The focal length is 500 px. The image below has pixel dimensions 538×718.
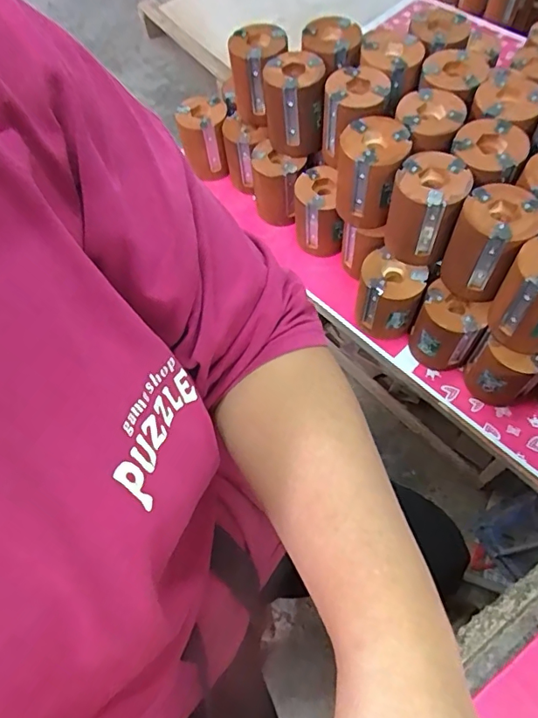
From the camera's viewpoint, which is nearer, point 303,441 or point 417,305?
point 303,441

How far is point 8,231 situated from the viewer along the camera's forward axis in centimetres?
16.3

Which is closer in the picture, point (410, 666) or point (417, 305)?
point (410, 666)

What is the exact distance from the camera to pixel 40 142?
17.0cm

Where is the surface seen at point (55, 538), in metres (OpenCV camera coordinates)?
(-0.077, 0.065, 0.181)

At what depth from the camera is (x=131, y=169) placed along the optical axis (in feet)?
0.651

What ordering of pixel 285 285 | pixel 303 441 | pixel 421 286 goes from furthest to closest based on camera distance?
pixel 421 286
pixel 285 285
pixel 303 441

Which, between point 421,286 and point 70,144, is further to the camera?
point 421,286

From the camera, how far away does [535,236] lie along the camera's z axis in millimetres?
490

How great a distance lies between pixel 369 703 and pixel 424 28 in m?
0.749

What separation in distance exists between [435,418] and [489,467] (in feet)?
0.491

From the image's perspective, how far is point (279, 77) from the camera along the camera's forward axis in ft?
2.047

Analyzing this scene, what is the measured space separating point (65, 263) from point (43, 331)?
25 mm

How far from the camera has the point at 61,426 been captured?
17.8cm

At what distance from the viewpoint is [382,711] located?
173mm

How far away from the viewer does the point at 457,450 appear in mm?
1026

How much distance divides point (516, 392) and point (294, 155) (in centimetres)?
42.8

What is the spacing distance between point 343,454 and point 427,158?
439mm

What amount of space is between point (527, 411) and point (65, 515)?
585 mm

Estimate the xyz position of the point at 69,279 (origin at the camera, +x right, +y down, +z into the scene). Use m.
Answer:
(-0.071, -0.028, 0.178)

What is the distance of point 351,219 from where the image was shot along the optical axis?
2.062 ft

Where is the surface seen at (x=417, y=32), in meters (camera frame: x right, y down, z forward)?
(0.195, -0.430, 0.658)

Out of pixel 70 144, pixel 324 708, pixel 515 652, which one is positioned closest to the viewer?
pixel 70 144
